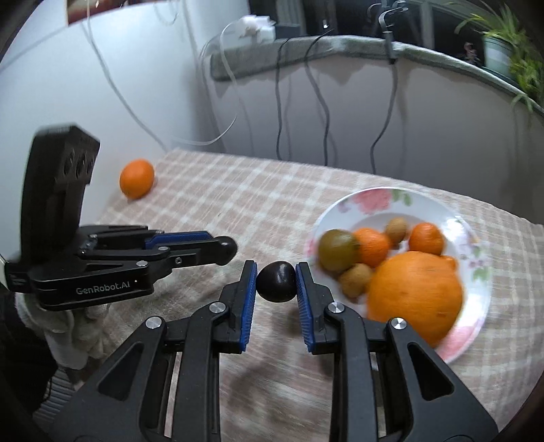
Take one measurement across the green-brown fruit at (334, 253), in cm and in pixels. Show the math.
Real size ≈ 3.1 cm
Edge pixels: (316, 253), (359, 253)
Apparent size = 359 − 316 = 43 px
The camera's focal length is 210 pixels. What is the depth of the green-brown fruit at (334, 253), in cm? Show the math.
Depth = focal length × real size ÷ apparent size = 210 × 3.1 ÷ 43 = 15.1 cm
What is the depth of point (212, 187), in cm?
30.1
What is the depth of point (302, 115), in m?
0.436
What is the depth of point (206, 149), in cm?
55.7
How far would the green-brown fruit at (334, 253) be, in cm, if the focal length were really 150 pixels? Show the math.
Depth = focal length × real size ÷ apparent size = 150 × 3.1 ÷ 43 = 10.8 cm
